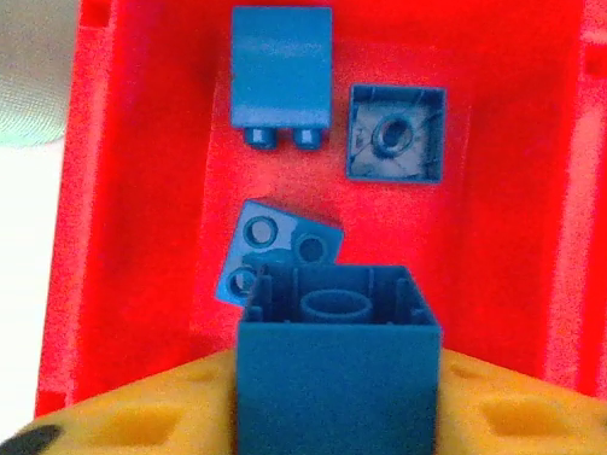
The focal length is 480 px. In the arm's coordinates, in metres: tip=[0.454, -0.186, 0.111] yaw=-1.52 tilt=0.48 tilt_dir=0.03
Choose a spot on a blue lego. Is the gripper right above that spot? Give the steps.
Blue lego: at (339, 349)
Going straight down, the gripper lands at: (333, 373)
Gap right in the picture ≈ 0.002 m
Gap up in the picture ≈ 0.010 m
Picture right, in the arm's axes = (cos(yaw), sin(yaw)) = (cos(-1.52), sin(-1.52)) = (0.051, -0.999)
Picture up, in the arm's axes = (-sin(yaw), cos(yaw)) = (0.999, 0.051)
Move = gap right × picture right + gap up × picture up = 0.002 × (0.051, -0.999) + 0.010 × (0.999, 0.051) = (0.010, -0.001) m
Goal = tip + move = (0.454, -0.186) + (0.010, -0.001) = (0.464, -0.187) m
Distance to move = √(0.010² + (-0.001)²) = 0.010 m
Lined up (within 0.02 m)? 0.010 < 0.02, so yes
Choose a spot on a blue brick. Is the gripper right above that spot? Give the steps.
Blue brick: at (395, 122)
Going straight down, the gripper lands at: (333, 373)
Gap right in the picture ≈ 0.023 m
Gap up in the picture ≈ 0.062 m
Picture right, in the arm's axes = (cos(yaw), sin(yaw)) = (cos(-1.52), sin(-1.52)) = (0.051, -0.999)
Picture up, in the arm's axes = (-sin(yaw), cos(yaw)) = (0.999, 0.051)
Move = gap right × picture right + gap up × picture up = 0.023 × (0.051, -0.999) + 0.062 × (0.999, 0.051) = (0.063, -0.020) m
Goal = tip + move = (0.454, -0.186) + (0.063, -0.020) = (0.517, -0.206) m
Distance to move = √(0.063² + (-0.020)²) = 0.066 m
Lined up (within 0.02 m)? 0.066 ≥ 0.02, so no
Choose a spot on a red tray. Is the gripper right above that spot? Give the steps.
Red tray: at (559, 243)
Going straight down, the gripper lands at: (333, 373)
Gap right in the picture ≈ 0.049 m
Gap up in the picture ≈ 0.025 m
Picture right, in the arm's axes = (cos(yaw), sin(yaw)) = (cos(-1.52), sin(-1.52)) = (0.051, -0.999)
Picture up, in the arm's axes = (-sin(yaw), cos(yaw)) = (0.999, 0.051)
Move = gap right × picture right + gap up × picture up = 0.049 × (0.051, -0.999) + 0.025 × (0.999, 0.051) = (0.027, -0.048) m
Goal = tip + move = (0.454, -0.186) + (0.027, -0.048) = (0.481, -0.234) m
Distance to move = √(0.027² + (-0.048)²) = 0.055 m
Lined up (within 0.02 m)? 0.055 ≥ 0.02, so no
